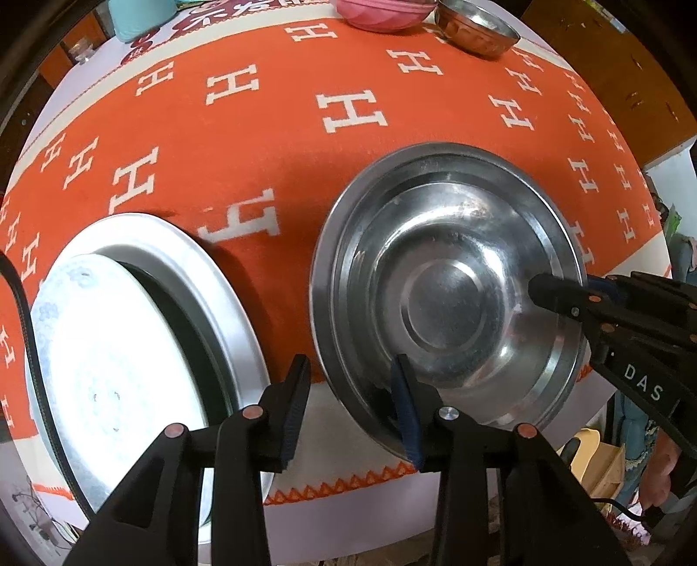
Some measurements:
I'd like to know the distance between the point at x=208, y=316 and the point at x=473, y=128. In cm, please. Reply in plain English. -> About 23.6 centimetres, straight-line.
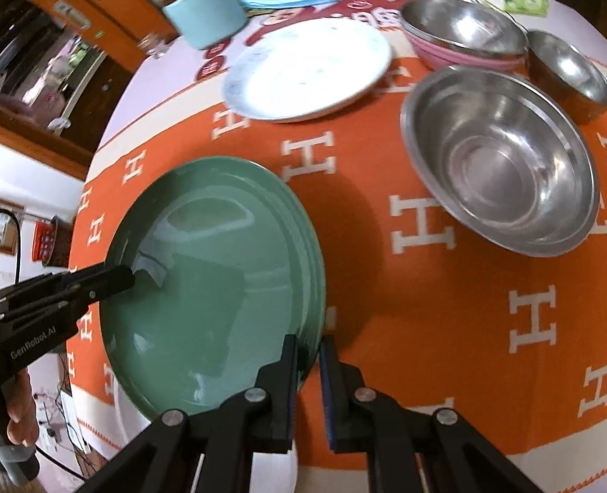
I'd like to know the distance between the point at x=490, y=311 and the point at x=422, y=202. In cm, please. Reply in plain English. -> About 9.2 centimetres, straight-line.
